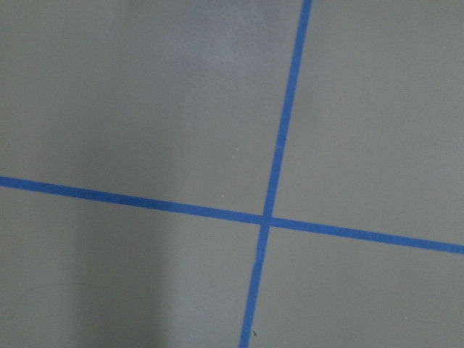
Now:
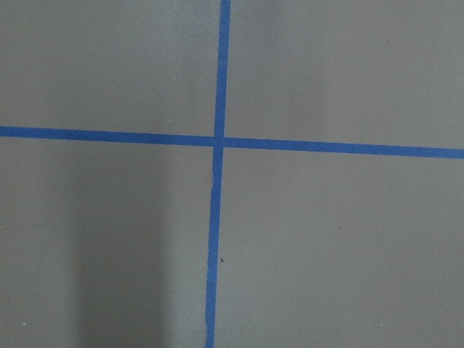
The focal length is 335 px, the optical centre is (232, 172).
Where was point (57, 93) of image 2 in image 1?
[118, 156]
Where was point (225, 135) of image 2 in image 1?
[273, 215]
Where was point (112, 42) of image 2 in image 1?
[177, 114]
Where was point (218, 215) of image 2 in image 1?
[257, 291]
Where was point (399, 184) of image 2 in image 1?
[428, 279]
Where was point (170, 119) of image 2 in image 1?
[222, 194]
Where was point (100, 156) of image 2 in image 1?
[151, 222]
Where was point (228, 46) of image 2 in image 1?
[286, 131]
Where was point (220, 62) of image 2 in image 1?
[277, 146]
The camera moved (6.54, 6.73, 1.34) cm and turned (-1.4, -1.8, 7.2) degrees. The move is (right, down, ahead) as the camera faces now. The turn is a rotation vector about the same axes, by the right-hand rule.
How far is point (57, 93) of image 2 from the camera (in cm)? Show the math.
Match in image 1: (118, 156)
Lens distortion: small
With the camera's turn undone = (118, 156) rotated by (1.4, 1.8, -7.2) degrees = (128, 162)
Shift in x = 128 − 57 = 71 px
Pixels from centre = 128 − 232 = -104 px
Depth = (focal length × move right − pixels from centre × move ahead) ÷ shift = (335 × 6.54 − (-104) × 1.34) ÷ 71 = (2190.9 − (-139.36)) ÷ 71 = 2330.26 ÷ 71 = 32.8 cm
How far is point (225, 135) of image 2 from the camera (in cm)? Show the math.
Match in image 1: (273, 215)
Lens distortion: small
With the camera's turn undone = (273, 215) rotated by (1.4, 1.8, -7.2) degrees = (288, 201)
Shift in y = 201 − 135 = 66 px
Pixels from centre = 201 − 172 = 29 px
Depth = (focal length × move down − pixels from centre × move ahead) ÷ shift = (335 × 6.73 − 29 × 1.34) ÷ 66 = (2254.55 − 38.86) ÷ 66 = 2215.69 ÷ 66 = 33.6 cm
